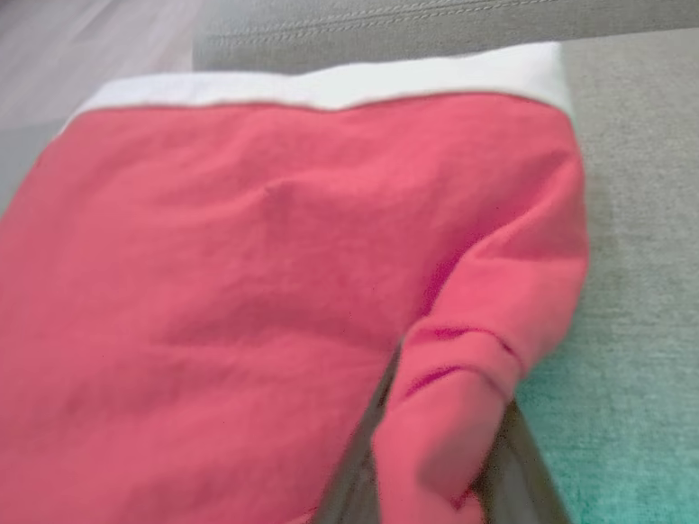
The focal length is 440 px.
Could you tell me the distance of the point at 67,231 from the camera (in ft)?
0.379

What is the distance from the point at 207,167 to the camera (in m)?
0.116

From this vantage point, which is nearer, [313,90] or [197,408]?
[197,408]

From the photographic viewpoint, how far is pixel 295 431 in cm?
8.2

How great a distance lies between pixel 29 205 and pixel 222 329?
7.1cm

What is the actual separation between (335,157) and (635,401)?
0.089m

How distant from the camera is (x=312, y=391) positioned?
0.087 m

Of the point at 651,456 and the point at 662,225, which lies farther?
the point at 662,225

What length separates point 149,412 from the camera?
86 mm

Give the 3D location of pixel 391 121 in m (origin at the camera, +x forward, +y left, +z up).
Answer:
(0.117, -0.011, 0.036)

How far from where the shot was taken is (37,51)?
5.159 ft

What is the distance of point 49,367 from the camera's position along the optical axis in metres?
0.097

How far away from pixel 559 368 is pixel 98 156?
125 mm

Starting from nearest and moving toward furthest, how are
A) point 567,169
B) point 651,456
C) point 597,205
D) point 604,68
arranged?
point 651,456 < point 567,169 < point 597,205 < point 604,68

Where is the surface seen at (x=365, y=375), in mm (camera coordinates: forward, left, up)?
(90, -3, -23)

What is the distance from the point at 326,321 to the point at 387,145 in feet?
0.153

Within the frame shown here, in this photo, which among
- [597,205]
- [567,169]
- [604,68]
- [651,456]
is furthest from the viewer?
[604,68]

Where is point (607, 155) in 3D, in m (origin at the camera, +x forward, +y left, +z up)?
(0.132, -0.081, 0.035)

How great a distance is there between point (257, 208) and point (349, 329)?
1.36 inches

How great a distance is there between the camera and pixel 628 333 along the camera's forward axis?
92 mm

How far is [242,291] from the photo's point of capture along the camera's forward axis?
97 mm
